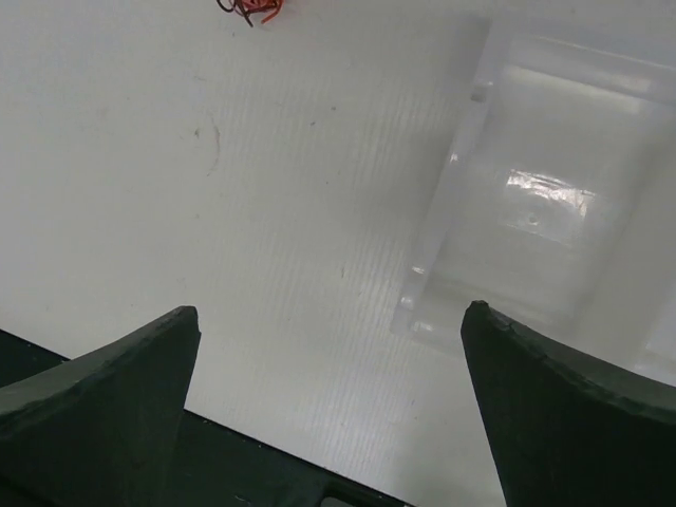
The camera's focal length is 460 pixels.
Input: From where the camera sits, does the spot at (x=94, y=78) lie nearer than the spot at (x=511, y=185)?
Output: No
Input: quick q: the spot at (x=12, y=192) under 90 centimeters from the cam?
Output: Yes
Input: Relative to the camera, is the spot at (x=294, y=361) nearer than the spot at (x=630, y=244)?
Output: No
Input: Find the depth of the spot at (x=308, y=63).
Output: 28.9 centimeters
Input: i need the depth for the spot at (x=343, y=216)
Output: 30.9 centimeters
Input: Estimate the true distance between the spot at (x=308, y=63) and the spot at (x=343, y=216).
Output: 9.9 centimeters
